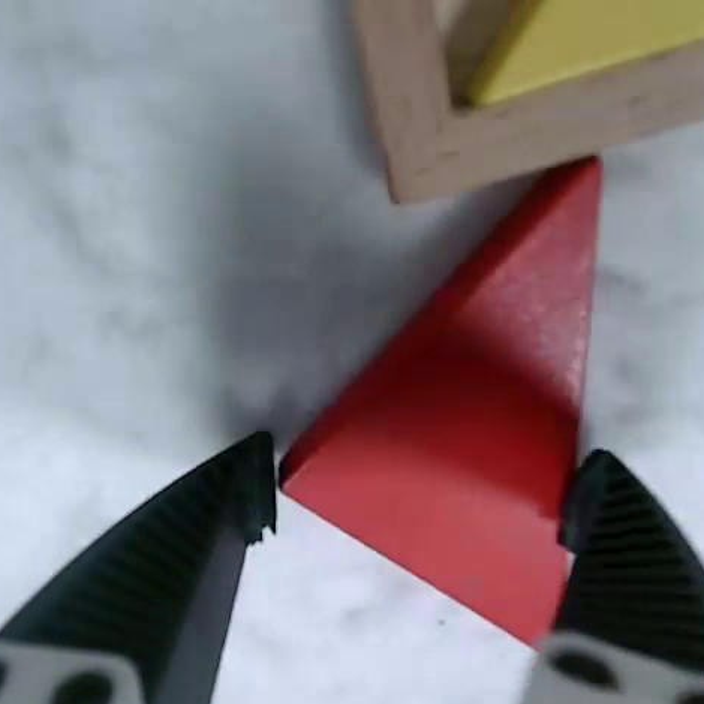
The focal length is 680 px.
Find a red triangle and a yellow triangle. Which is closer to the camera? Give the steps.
Red triangle: at (439, 460), depth ≈ 12.8 cm
Yellow triangle: at (553, 41), depth ≈ 9.5 cm
Comparison: 9.5 < 12.8
Closer to the camera: yellow triangle
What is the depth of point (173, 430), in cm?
12.9
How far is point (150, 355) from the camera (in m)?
0.121
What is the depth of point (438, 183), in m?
0.103
